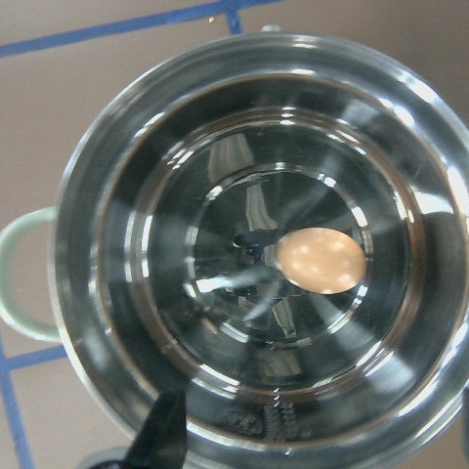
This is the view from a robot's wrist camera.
The up/down move of the end effector in its own frame that lines it up with the pot @ x=254, y=139 is 106 millimeters up.
With the gripper as reference, the pot @ x=254, y=139 sits to the left.
Measured at the fingertips, my distance to the egg @ x=320, y=259 is 121 millimeters.
Measured along the approach axis, the fingertips are short of the pot @ x=254, y=139 by 151 millimeters.
